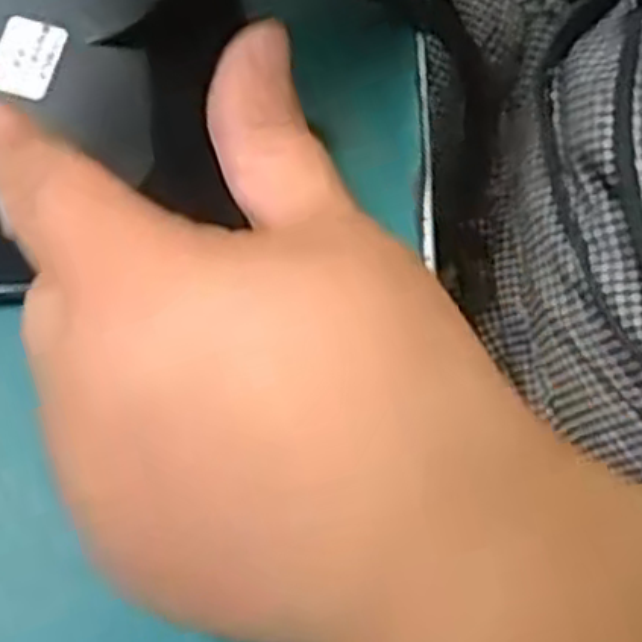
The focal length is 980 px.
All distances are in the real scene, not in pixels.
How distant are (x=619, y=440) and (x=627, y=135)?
0.106 m

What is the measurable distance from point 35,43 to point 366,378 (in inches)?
4.97

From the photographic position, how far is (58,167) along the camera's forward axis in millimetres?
195

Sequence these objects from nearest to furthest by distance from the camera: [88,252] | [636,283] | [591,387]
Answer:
1. [88,252]
2. [636,283]
3. [591,387]

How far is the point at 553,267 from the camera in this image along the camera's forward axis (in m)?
0.354

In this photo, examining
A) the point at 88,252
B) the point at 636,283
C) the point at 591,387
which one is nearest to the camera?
the point at 88,252

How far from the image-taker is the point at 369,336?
18.1cm

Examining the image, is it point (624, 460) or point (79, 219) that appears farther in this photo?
point (624, 460)

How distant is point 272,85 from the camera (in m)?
0.215

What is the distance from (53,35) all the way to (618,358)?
20.4 centimetres

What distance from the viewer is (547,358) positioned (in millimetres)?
372

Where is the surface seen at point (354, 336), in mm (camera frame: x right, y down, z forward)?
(6, 3, 180)

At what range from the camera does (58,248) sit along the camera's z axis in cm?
18.7

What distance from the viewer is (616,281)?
1.065 ft

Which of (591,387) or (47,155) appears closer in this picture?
(47,155)

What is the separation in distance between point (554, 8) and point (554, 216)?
0.134 m

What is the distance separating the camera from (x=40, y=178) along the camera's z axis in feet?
0.639

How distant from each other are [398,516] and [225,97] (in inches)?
3.85

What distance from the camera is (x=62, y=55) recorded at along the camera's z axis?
9.36 inches

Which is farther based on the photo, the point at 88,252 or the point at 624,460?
the point at 624,460

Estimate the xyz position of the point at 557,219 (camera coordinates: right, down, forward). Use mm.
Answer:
(82, -35, 351)

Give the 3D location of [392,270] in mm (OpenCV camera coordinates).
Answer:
(13, -10, 192)

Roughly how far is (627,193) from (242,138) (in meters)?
0.144
